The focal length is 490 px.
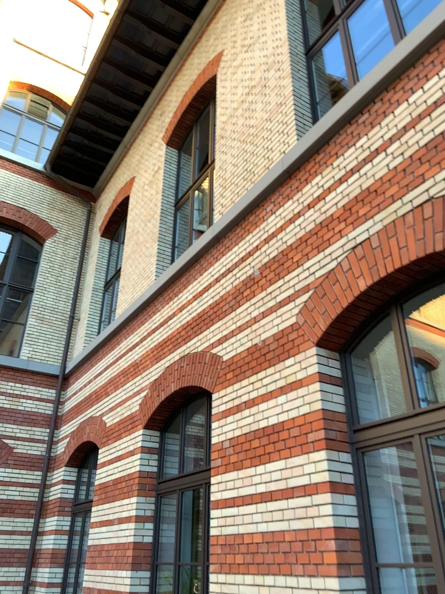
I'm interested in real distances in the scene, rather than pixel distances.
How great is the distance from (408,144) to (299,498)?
2.71 meters

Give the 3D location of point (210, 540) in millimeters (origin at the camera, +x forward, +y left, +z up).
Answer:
(4387, 95, -2229)

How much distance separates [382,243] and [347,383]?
108 cm

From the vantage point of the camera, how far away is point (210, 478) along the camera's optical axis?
181 inches

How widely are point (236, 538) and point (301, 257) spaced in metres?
2.43

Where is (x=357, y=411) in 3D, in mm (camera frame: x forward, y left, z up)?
(3803, -1048, -927)

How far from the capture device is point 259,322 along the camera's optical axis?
4.66m

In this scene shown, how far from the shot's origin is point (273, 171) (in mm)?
4891

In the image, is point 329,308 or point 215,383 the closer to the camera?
point 329,308

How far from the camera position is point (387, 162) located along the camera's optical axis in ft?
12.3

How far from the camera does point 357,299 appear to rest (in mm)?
3604

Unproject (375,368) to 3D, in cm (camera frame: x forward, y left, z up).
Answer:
(408, -128, -65)

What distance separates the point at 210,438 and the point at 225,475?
0.42 metres

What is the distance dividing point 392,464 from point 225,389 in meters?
1.77

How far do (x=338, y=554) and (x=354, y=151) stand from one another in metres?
3.04

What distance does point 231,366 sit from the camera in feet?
15.9

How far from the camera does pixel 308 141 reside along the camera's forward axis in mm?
4562

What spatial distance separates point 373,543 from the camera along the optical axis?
3.39m

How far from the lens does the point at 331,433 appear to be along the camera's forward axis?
3.59 meters
